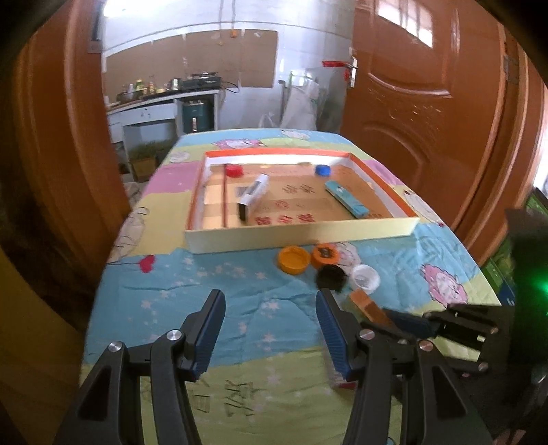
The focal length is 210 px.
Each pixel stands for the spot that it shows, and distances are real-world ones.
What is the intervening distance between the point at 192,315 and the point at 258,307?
9.4 centimetres

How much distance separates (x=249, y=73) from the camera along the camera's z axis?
1.542 metres

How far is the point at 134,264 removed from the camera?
0.630ft

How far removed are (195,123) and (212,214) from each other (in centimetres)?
161.1

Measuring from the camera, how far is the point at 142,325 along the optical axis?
14.6 cm

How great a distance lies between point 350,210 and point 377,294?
134mm

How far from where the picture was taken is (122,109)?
1.098m

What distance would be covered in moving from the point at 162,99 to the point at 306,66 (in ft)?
4.695

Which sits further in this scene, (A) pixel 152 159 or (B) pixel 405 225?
(A) pixel 152 159

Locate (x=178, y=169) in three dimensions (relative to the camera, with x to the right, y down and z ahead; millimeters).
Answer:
(-180, -134, 360)

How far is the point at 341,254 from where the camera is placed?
8.93 inches

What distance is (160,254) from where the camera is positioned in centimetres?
20.6

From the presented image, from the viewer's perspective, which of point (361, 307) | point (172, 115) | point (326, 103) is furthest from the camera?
point (326, 103)

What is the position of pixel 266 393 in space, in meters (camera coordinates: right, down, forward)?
(-0.004, 0.111, 0.122)

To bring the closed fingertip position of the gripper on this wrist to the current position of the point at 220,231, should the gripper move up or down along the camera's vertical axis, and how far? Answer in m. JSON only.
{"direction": "up", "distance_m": 0.043}

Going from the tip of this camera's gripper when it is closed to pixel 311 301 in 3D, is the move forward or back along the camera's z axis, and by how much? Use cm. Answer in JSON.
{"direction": "forward", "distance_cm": 5.2}

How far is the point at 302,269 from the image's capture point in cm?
19.9

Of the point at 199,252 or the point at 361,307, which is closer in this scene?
the point at 361,307

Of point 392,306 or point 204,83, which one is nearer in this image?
point 392,306

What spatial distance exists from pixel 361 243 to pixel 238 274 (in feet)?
0.492

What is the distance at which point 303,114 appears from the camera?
1293 millimetres

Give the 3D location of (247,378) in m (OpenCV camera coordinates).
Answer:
(-0.018, 0.102, 0.130)

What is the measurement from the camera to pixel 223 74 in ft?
4.925

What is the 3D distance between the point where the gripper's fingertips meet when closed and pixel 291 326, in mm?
54

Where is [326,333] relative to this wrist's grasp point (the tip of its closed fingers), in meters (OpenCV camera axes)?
(0.027, 0.011, -0.037)

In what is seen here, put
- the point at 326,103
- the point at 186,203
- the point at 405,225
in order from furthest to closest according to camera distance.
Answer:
the point at 326,103 > the point at 186,203 > the point at 405,225

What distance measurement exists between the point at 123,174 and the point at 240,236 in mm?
2010
